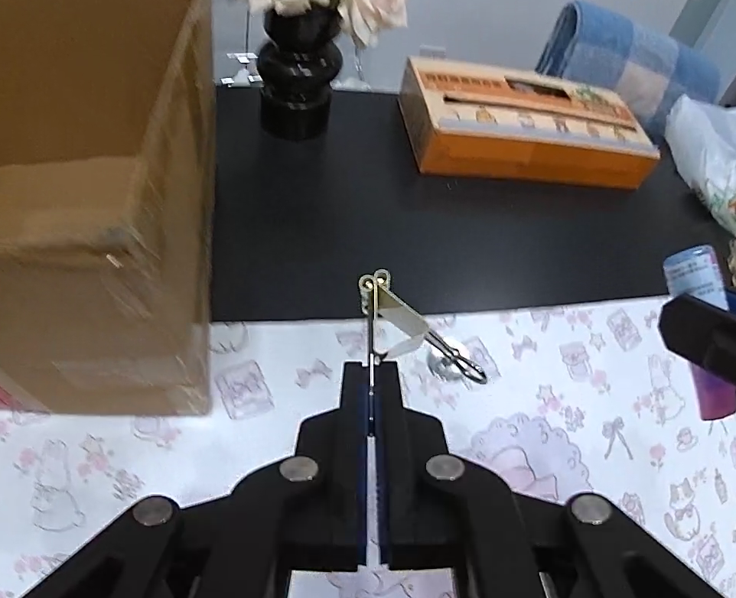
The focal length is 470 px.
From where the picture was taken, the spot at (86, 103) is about 0.357 m away.
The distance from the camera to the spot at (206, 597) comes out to 0.052 m.
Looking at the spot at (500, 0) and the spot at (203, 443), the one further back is the spot at (500, 0).
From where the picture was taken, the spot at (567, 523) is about 0.068 m away.
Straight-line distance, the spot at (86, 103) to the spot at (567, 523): 0.470 m.
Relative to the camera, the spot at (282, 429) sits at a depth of 0.342 m.
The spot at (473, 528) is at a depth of 0.067 m.
